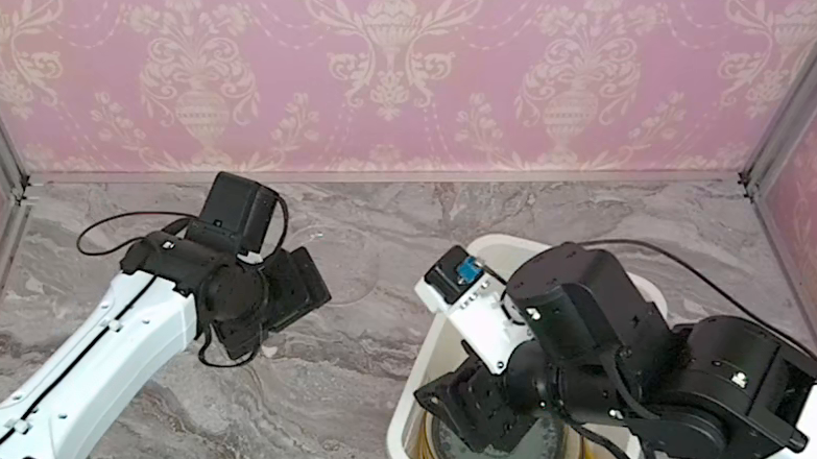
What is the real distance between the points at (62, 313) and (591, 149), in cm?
84.0
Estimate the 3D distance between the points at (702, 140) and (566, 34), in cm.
32.7
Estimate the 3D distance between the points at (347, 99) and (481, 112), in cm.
20.4
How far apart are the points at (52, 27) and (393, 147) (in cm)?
52.8
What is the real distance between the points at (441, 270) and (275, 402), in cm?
48.2
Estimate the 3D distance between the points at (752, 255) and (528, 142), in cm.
36.8
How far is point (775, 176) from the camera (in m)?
1.241
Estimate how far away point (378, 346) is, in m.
1.040
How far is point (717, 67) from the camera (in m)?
1.111
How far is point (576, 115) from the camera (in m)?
1.180
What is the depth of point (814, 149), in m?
1.145
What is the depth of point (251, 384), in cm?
99.9
